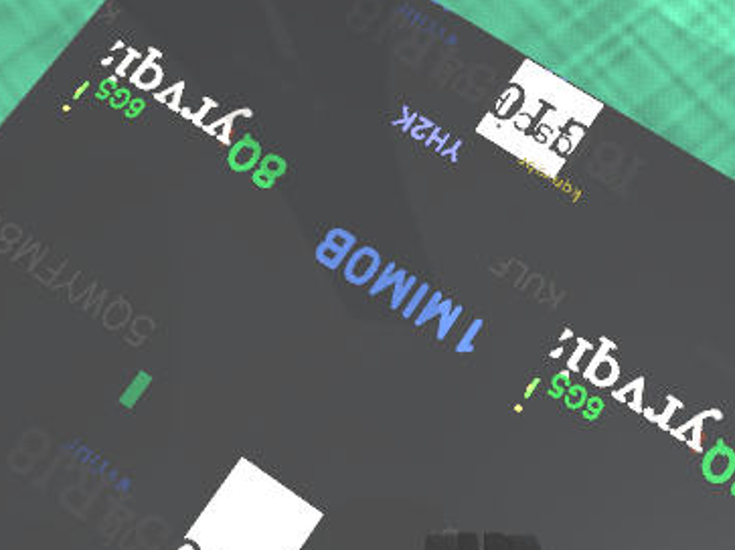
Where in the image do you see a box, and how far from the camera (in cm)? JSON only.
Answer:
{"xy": [367, 367], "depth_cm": 14.2}

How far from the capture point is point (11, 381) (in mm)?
144

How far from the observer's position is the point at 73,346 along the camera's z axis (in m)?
0.145

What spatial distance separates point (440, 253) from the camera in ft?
0.478

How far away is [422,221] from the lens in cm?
14.7

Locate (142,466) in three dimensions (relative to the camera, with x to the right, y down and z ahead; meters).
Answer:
(-0.031, 0.027, 0.140)

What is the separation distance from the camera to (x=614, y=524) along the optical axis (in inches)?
5.29

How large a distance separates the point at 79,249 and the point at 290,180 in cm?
3.3

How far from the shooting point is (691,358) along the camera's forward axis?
0.140m

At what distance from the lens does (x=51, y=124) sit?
154 mm

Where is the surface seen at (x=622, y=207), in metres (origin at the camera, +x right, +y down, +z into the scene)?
(0.038, -0.010, 0.146)

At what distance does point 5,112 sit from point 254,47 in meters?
0.065

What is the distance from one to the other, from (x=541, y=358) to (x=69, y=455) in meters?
0.068

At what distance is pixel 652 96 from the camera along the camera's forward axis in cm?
18.9
